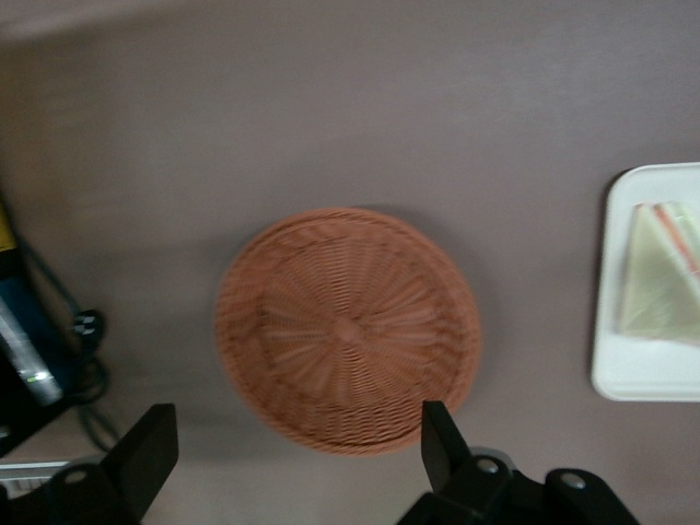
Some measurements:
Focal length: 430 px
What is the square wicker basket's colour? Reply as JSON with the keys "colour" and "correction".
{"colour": "reddish-brown", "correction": "The wicker basket is round, not square."}

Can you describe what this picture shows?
Seen from above, a round wicker basket sits on a grey surface between a dark device with a cable on the left and a white tray holding a wedge-shaped, sandwich-like item on the right, with black gripper fingers at the bottom.

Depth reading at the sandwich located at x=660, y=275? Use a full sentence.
In this image, the depth of the sandwich located at x=660, y=275 is roughly 17.9 inches.

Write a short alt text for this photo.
A robot gripper's view of a woven basket and a white tray on a plain grey surface.

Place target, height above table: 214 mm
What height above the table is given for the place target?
The place target's height above the table is given as 214 mm.

